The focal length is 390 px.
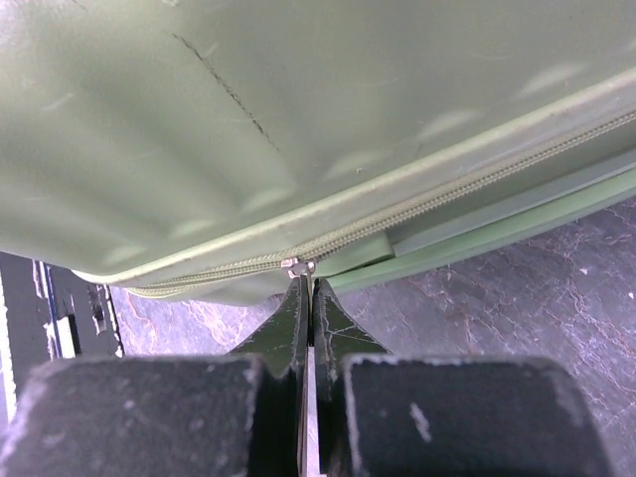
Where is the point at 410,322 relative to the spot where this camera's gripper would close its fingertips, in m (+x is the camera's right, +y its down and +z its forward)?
(0.063, 0.038, 0.107)

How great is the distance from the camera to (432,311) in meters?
0.25

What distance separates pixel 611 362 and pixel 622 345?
0.01 m

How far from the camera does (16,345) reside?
1.166 feet

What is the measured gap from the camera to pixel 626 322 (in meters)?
0.22

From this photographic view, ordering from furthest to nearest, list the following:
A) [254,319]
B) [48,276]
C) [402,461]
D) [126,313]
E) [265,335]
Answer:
1. [48,276]
2. [126,313]
3. [254,319]
4. [265,335]
5. [402,461]

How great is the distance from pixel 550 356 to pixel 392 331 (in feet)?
0.31

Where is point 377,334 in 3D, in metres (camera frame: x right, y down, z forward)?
(0.040, 0.064, 0.262)

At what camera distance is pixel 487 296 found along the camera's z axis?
24.6 centimetres

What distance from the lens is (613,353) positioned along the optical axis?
0.717 ft

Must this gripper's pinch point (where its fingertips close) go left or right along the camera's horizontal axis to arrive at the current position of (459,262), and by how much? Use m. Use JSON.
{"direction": "right", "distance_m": 0.095}

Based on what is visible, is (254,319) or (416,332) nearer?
(416,332)

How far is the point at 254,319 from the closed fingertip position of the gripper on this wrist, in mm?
155

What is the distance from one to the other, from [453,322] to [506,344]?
3.3 centimetres

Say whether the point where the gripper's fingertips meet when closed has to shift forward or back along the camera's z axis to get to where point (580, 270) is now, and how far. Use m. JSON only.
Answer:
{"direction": "forward", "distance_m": 0.084}

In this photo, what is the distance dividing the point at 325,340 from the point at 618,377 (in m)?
0.22

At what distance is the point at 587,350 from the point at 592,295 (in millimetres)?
32

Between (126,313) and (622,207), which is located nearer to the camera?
(622,207)

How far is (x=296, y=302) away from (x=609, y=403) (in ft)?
0.69

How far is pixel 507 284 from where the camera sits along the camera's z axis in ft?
0.80

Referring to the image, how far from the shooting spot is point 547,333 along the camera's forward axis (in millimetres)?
231

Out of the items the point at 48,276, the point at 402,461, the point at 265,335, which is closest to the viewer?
the point at 402,461

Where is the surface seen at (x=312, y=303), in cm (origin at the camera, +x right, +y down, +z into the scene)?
(-0.2, 1.9, 11.5)

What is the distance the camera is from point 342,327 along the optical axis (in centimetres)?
9.4

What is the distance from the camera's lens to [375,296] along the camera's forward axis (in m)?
0.27

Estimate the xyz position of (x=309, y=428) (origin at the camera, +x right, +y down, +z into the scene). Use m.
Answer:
(-0.002, 0.044, 0.091)

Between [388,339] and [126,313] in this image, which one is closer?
[388,339]
